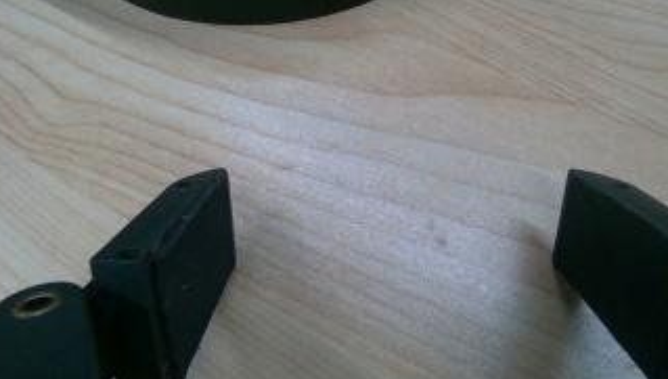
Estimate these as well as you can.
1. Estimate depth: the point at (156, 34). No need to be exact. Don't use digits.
Fourteen centimetres
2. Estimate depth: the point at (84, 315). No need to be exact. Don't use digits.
Six centimetres
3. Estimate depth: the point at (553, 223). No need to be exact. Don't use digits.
Ten centimetres
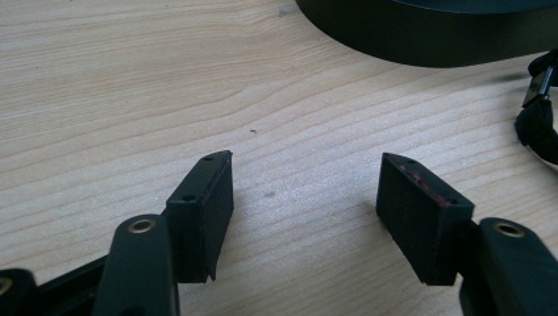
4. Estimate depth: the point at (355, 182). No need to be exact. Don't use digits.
Eleven centimetres
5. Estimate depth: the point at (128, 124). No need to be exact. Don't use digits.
Thirteen centimetres
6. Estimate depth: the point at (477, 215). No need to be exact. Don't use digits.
Eleven centimetres
